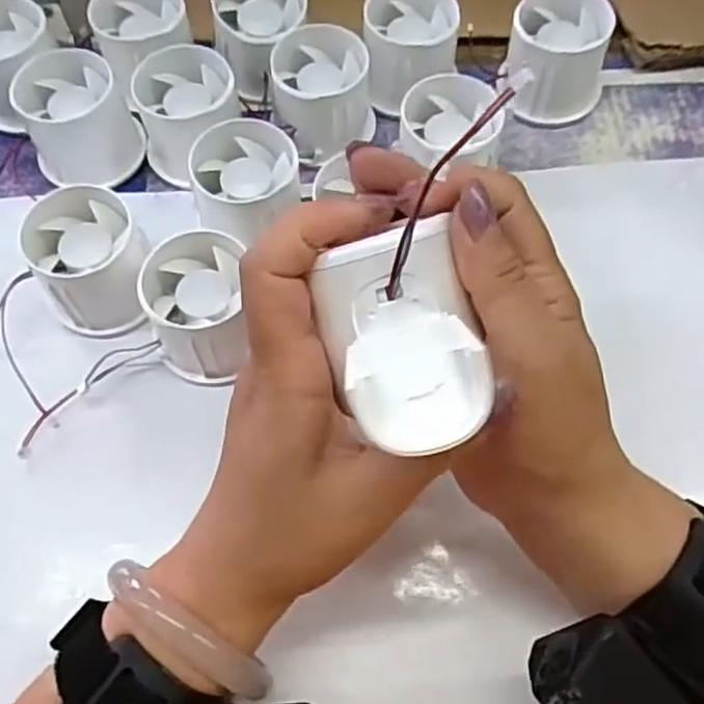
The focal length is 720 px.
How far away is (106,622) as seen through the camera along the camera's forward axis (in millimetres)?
246

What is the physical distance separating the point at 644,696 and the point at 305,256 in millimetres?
170

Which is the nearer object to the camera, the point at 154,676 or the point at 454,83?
the point at 154,676

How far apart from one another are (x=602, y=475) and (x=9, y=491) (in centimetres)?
25.2

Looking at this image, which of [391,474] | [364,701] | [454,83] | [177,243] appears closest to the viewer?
[391,474]

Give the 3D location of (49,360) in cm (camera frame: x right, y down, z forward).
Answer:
(-14.3, 0.4, 34.2)

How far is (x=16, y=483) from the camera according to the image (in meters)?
0.325

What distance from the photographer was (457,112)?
37.0 cm

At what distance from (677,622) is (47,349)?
0.940 feet

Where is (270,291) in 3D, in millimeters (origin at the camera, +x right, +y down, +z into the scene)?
(-25, -19, 222)

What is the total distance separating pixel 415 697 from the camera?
0.296 metres

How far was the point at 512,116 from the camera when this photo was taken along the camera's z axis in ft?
1.345

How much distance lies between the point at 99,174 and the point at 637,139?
0.295 m

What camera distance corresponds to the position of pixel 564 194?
15.12 inches

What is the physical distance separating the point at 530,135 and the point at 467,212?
21.1 cm

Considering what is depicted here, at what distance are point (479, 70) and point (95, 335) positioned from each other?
0.262 metres

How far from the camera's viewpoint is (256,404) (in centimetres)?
23.0

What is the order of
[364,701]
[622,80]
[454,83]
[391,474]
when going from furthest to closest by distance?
[622,80] → [454,83] → [364,701] → [391,474]

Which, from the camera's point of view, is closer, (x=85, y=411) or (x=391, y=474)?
(x=391, y=474)

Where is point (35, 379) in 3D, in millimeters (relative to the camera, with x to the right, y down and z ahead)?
(-147, 13, 336)

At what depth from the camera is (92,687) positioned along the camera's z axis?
232 mm

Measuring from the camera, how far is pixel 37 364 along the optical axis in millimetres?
339

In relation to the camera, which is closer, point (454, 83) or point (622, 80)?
point (454, 83)
